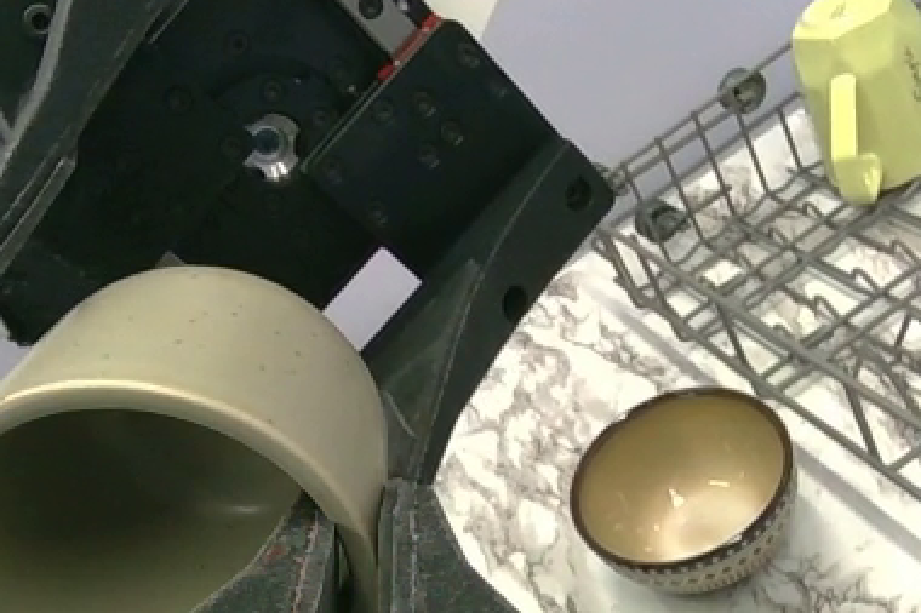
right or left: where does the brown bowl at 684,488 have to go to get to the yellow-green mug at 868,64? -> right
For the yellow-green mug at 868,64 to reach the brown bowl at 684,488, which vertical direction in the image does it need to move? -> down
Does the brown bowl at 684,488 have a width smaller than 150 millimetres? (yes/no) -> yes
